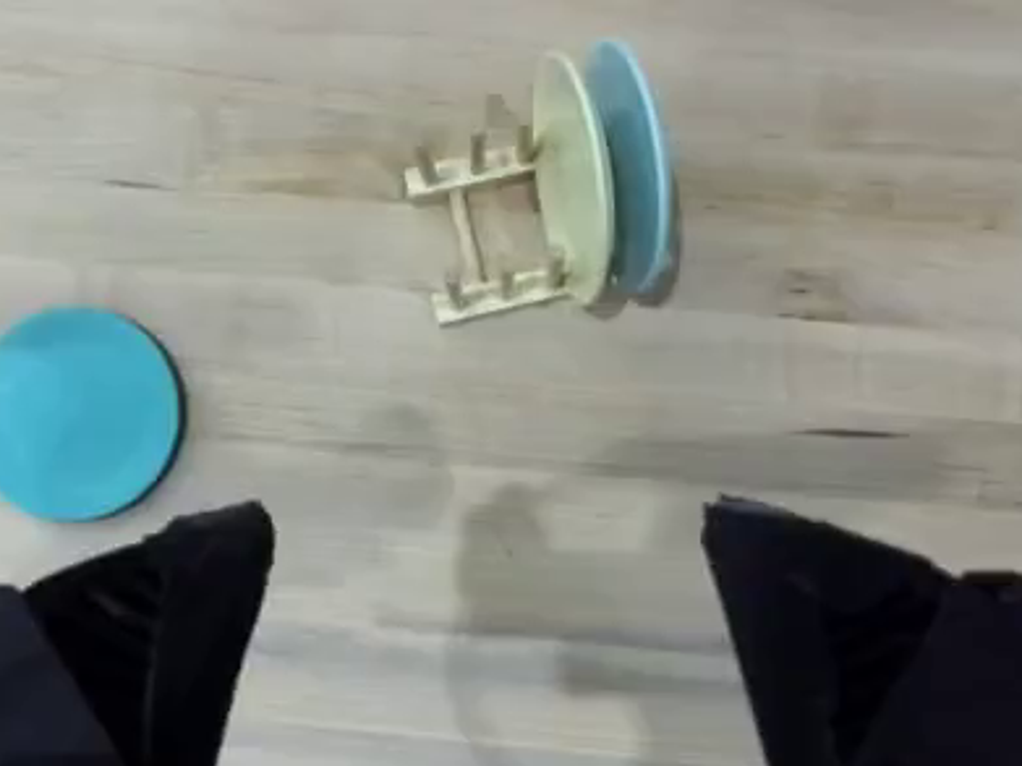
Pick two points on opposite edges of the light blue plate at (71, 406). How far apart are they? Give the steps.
True span ~ 11.3 cm
Opposite edges: (74, 307), (74, 518)
Apparent span = 518 - 307 = 211 px
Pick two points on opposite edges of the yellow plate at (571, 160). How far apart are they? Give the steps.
True span ~ 10.9 cm
Opposite edges: (558, 52), (589, 301)
Apparent span = sqrt((589 - 558)**2 + (301 - 52)**2) = 251 px
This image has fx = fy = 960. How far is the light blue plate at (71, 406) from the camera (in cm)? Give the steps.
Depth = focal length * true span / apparent span = 960 * 11.3 / 211 = 51.4 cm
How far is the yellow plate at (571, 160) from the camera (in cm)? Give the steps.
Depth = focal length * true span / apparent span = 960 * 10.9 / 251 = 41.7 cm
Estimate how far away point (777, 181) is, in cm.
50.7
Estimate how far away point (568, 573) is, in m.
0.502
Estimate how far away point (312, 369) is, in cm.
51.3
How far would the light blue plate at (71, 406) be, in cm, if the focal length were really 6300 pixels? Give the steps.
Depth = focal length * true span / apparent span = 6300 * 11.3 / 211 = 337.4 cm
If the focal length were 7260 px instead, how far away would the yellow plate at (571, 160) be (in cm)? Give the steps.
Depth = focal length * true span / apparent span = 7260 * 10.9 / 251 = 315.3 cm
